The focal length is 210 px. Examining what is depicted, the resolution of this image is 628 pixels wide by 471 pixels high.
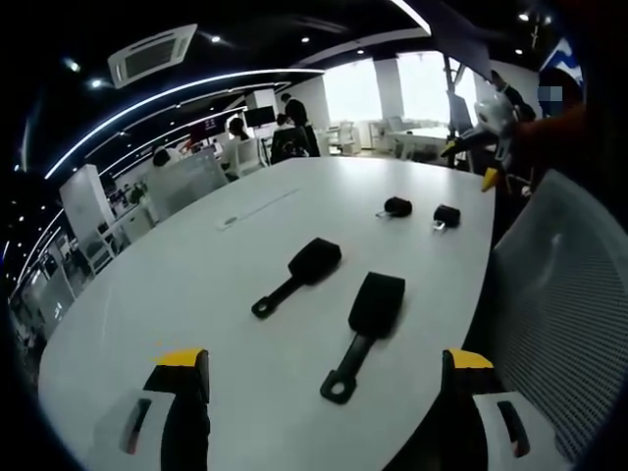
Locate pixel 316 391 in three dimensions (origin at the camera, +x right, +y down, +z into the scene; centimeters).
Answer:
(-0.8, 13.7, 17.0)

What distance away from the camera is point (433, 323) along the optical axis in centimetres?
20.4

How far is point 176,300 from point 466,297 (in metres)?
0.472

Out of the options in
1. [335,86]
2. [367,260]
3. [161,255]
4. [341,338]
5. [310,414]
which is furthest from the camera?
[335,86]

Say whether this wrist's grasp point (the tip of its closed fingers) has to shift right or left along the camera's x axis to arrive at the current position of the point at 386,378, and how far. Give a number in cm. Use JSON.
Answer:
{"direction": "right", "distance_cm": 5.6}

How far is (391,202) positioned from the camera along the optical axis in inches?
16.38

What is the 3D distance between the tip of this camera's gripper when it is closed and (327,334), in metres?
0.114

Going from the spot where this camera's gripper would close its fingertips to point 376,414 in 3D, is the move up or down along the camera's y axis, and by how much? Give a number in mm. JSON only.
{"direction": "down", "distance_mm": 89}

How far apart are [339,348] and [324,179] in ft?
1.978

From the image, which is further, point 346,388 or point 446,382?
point 346,388

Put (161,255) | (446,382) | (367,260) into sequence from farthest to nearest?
(161,255)
(367,260)
(446,382)

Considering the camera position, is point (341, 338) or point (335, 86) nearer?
point (341, 338)

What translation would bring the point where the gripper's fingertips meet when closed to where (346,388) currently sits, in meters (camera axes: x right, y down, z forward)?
(0.018, 0.073, 0.051)

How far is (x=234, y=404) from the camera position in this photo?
16.0cm

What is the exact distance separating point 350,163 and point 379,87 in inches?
160.56

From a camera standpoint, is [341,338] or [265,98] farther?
[265,98]

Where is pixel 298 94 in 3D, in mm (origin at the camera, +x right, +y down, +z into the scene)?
(-708, -4243, 4465)

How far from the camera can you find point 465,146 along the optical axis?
0.330 m

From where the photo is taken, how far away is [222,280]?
33.5 centimetres

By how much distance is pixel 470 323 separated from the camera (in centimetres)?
18.8

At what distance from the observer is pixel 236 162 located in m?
2.323

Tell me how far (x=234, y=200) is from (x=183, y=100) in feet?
17.744

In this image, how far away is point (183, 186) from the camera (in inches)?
36.10

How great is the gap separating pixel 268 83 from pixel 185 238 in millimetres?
5921

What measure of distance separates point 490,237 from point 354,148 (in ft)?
14.187

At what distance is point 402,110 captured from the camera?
3306 millimetres

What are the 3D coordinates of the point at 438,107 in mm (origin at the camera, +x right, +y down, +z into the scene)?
(2154, -2719, 2814)
